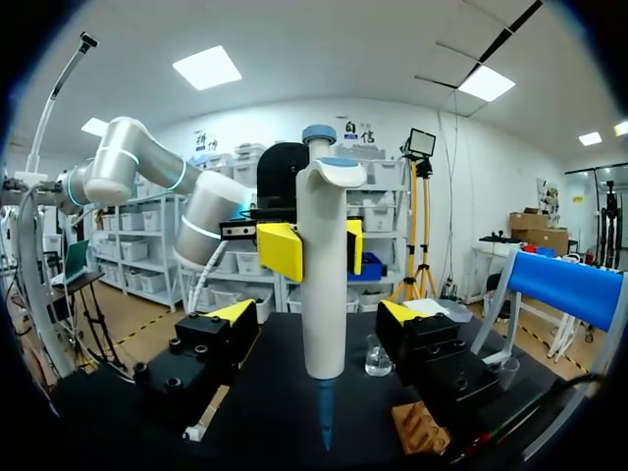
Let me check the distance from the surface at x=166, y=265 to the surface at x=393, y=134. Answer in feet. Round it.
10 feet
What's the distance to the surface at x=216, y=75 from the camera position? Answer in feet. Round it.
5 feet
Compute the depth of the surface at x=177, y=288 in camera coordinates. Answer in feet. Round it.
7 feet
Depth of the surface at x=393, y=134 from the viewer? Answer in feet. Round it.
7 feet
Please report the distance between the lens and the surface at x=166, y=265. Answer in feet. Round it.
6 feet
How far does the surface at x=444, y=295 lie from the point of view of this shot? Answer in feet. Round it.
7 feet
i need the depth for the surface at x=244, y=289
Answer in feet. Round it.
7 feet
